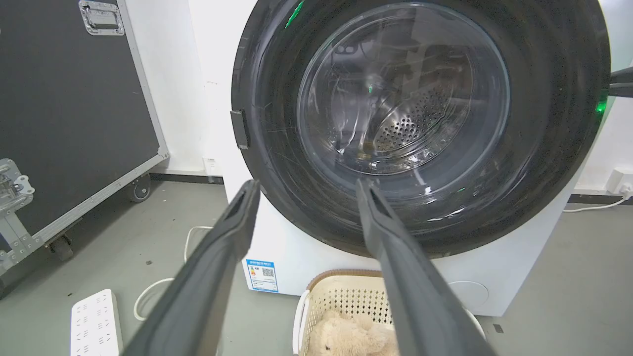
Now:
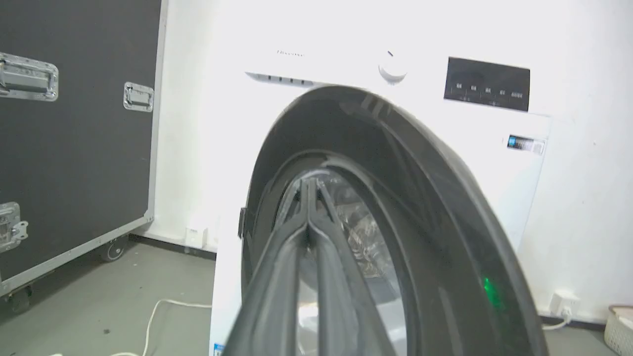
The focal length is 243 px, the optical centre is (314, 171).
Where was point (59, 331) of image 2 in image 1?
[105, 270]
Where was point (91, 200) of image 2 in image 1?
[93, 144]
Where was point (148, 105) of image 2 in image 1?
[117, 26]
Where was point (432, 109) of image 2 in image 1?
out of view
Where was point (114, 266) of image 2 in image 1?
[145, 205]
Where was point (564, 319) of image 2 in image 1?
[622, 196]
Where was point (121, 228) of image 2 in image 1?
[138, 169]
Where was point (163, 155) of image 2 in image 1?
[154, 85]
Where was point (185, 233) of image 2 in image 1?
[203, 163]
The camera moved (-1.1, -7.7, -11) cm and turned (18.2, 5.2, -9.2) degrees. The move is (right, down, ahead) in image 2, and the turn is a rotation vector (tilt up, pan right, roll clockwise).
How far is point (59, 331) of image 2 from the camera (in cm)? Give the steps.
Same point in image 1: (105, 270)
Lens distortion: too large to triangulate
Depth by eye: about 66.3 cm
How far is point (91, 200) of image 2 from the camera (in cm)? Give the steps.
Same point in image 1: (93, 144)
Lens distortion: too large to triangulate
Depth by eye: about 85.1 cm
